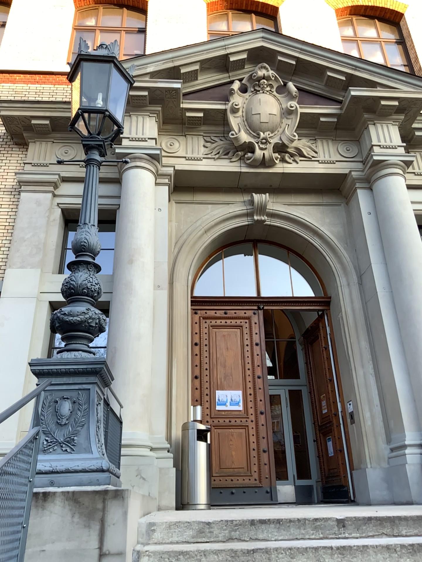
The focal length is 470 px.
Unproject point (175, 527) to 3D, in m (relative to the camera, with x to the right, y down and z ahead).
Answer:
(-0.22, 1.59, 2.94)

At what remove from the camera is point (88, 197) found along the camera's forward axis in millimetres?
3711

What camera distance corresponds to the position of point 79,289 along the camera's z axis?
3.32 meters

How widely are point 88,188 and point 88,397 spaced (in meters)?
1.68

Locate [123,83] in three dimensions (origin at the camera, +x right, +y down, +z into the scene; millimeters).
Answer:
(-851, -1878, 4566)

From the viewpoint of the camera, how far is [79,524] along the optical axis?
7.82ft

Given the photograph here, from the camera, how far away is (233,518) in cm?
297

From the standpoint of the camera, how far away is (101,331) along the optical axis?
10.7 ft

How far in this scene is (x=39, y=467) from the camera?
2312mm

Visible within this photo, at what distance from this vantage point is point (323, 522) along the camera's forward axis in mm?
3016

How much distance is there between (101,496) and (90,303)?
1.31m

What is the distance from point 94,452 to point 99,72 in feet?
10.6

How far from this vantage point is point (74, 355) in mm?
3004

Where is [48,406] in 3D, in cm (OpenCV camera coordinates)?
(-92, 75, 266)

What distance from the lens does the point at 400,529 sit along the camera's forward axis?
3.00 meters
